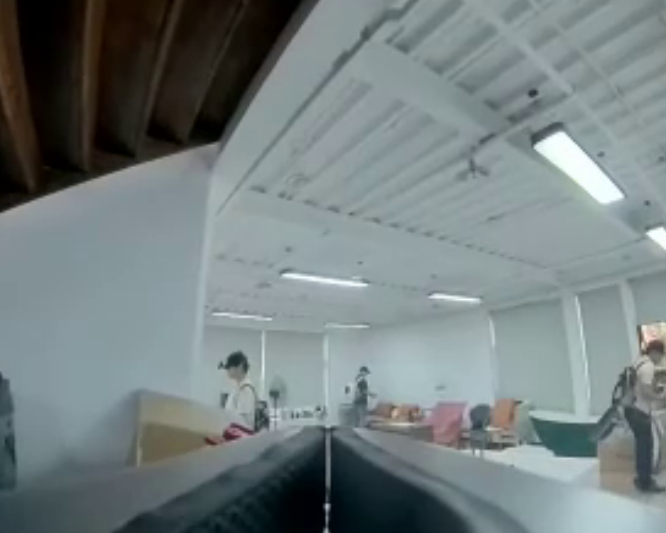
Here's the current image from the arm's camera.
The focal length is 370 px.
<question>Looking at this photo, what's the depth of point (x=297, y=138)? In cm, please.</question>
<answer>218.6 centimeters</answer>
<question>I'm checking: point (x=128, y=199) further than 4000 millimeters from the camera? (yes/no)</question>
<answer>no</answer>
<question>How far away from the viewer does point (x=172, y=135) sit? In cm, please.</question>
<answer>177.1 centimeters</answer>
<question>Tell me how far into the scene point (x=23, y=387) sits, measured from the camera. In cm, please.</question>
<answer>129.3 centimeters</answer>
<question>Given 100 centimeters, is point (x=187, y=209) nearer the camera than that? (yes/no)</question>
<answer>no</answer>
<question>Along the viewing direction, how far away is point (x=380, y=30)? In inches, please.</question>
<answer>44.8 inches</answer>
